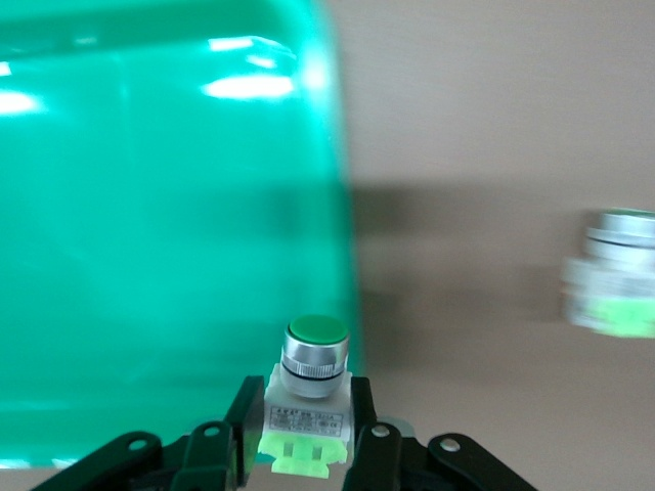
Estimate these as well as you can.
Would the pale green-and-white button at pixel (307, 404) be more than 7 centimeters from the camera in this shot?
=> yes
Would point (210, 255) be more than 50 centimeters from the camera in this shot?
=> no
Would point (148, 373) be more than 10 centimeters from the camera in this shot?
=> yes
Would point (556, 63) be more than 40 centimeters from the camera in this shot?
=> no
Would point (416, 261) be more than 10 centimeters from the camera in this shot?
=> yes
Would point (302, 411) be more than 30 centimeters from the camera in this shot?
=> no
